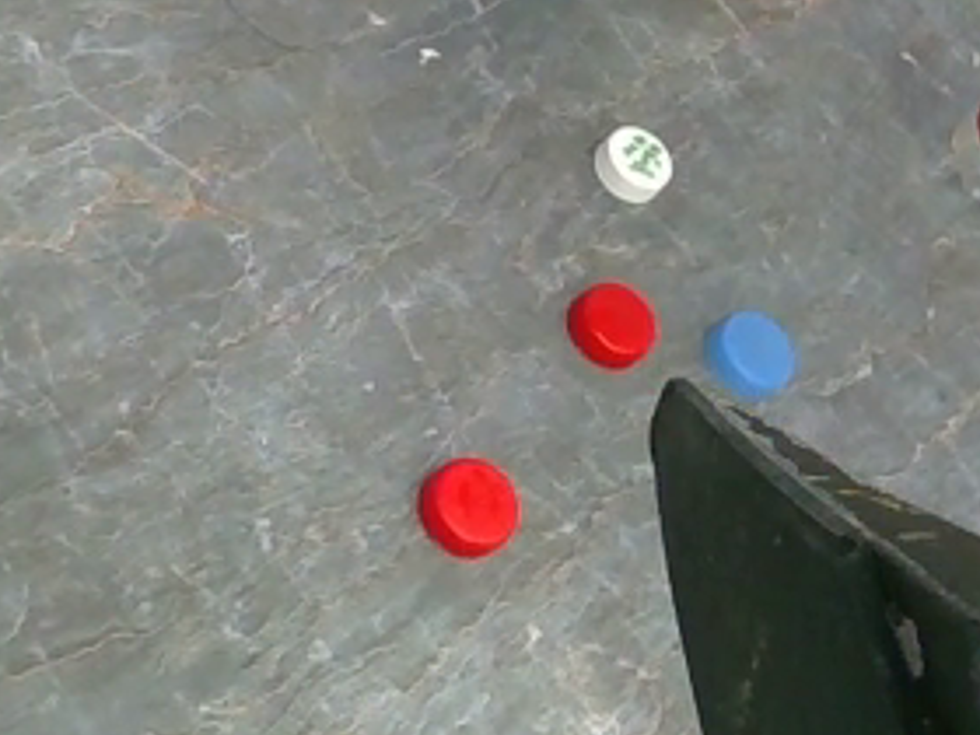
If the red cap near (467, 502) were packed so it is in the same image column as the blue cap near (747, 351), would that mean pushing it left? Answer: No
Cutting a strip off one side of this photo to lose the red cap near (467, 502) but keep the white cap near (628, 162), which side should I cut, left or right? Answer: Left
If the blue cap near (747, 351) were slid sideways to the nearer side edge of the photo, which edge would it reach, left or right? Answer: Right
